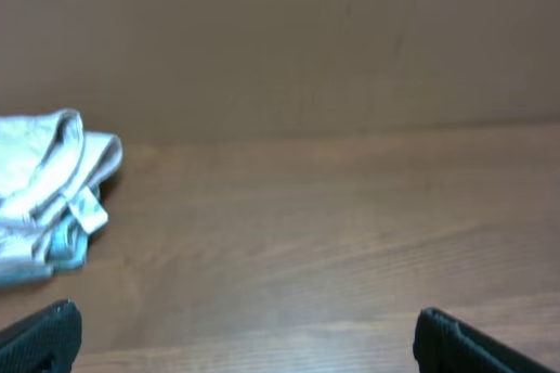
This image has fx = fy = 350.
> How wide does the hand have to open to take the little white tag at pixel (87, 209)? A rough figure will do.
3 cm.
